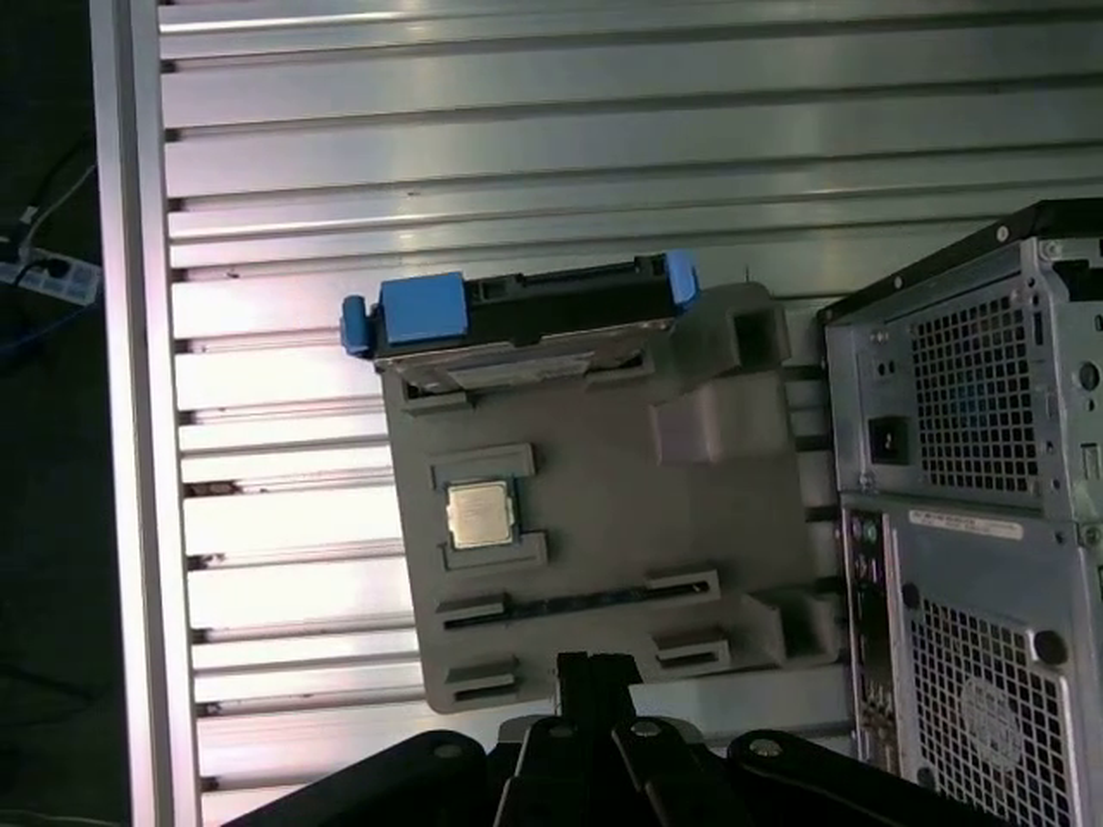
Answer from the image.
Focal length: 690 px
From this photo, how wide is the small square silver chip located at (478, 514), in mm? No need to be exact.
The width of the small square silver chip located at (478, 514) is 35 mm.
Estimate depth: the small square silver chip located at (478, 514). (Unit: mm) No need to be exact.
The estimated depth of the small square silver chip located at (478, 514) from the camera is 355 mm.
